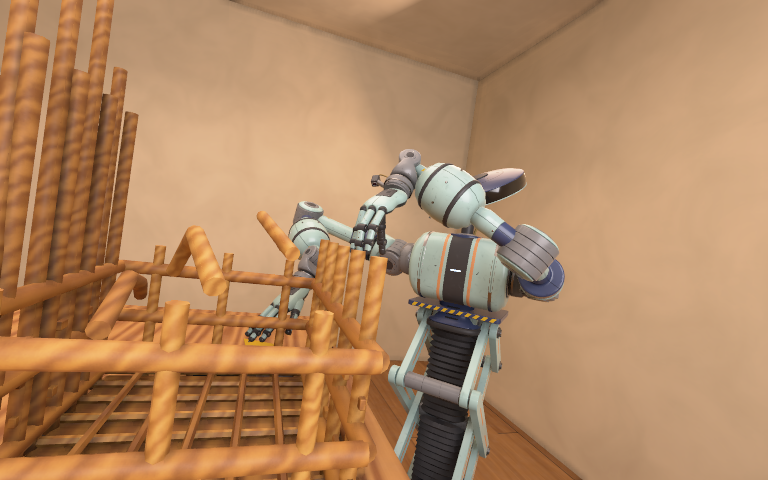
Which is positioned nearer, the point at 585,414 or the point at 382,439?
the point at 382,439

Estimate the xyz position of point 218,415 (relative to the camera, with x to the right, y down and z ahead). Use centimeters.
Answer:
(-29.0, 30.7, 62.5)

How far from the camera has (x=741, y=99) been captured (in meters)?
1.438

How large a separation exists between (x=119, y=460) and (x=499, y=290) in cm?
87.3

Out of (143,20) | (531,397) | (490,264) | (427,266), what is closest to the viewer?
(490,264)

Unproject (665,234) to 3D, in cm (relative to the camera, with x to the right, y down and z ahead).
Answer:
(129.3, -2.5, 164.1)

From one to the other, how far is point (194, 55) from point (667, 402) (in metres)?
3.509

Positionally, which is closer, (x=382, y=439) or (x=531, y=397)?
(x=382, y=439)

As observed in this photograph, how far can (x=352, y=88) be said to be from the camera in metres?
3.019

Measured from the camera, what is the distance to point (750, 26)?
4.731 ft

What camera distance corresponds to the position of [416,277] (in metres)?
1.098

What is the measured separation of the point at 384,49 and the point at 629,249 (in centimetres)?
244.4

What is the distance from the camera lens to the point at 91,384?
2.094 ft

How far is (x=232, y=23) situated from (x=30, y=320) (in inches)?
115.09

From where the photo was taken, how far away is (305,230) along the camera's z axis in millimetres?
1041

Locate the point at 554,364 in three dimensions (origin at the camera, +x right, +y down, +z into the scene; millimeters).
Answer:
(1016, 742, 2130)

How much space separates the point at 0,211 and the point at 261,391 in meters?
0.532

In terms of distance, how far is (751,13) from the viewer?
144.5 centimetres

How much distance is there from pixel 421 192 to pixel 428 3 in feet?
7.337

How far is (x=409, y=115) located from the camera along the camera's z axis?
3194mm

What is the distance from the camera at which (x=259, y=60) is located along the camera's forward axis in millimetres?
2777

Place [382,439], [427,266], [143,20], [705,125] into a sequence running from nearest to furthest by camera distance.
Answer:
1. [382,439]
2. [427,266]
3. [705,125]
4. [143,20]

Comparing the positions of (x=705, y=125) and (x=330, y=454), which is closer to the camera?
(x=330, y=454)
